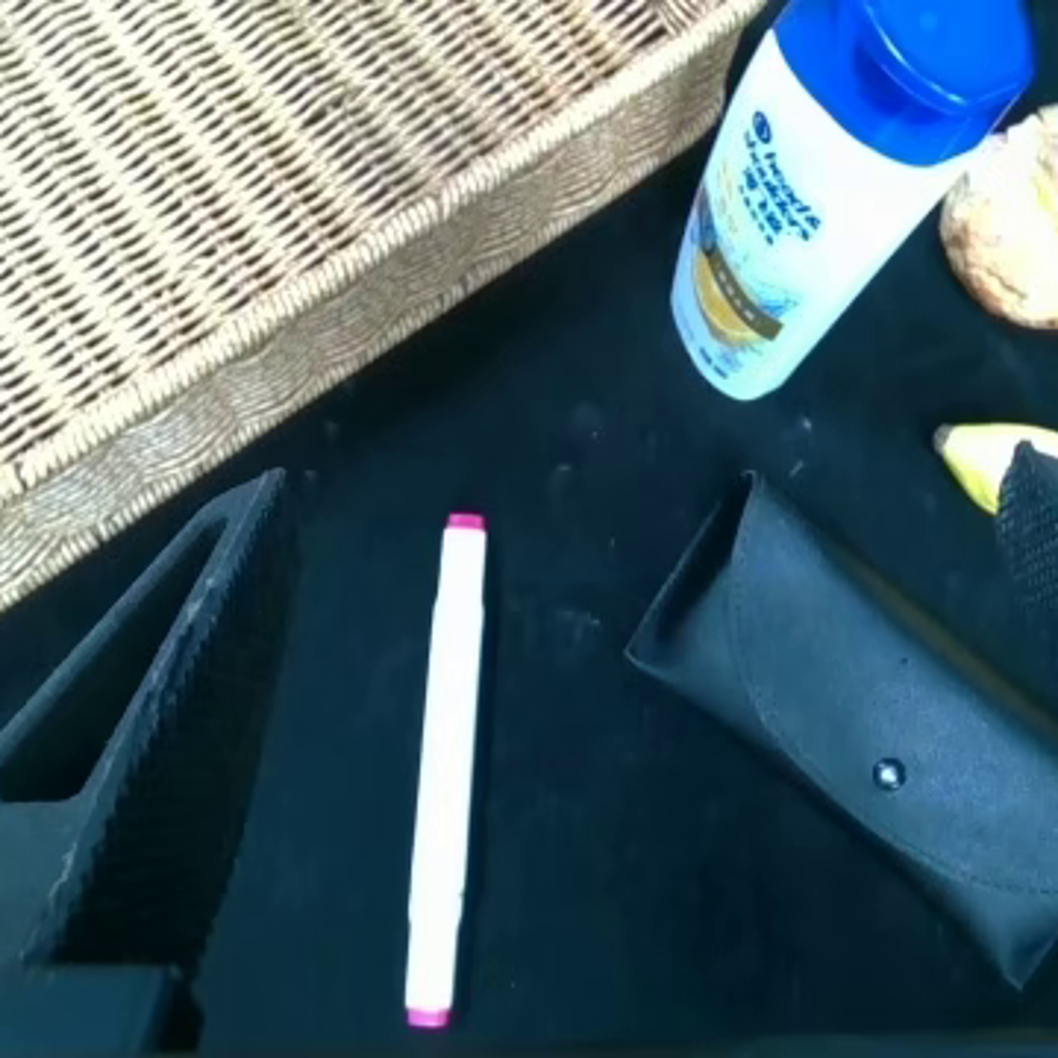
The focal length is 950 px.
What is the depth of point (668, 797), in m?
0.302
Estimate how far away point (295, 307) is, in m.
0.257
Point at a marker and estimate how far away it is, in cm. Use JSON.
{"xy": [445, 803], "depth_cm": 28.9}
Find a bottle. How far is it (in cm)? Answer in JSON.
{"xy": [889, 77], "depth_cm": 17.9}
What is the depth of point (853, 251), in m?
0.227
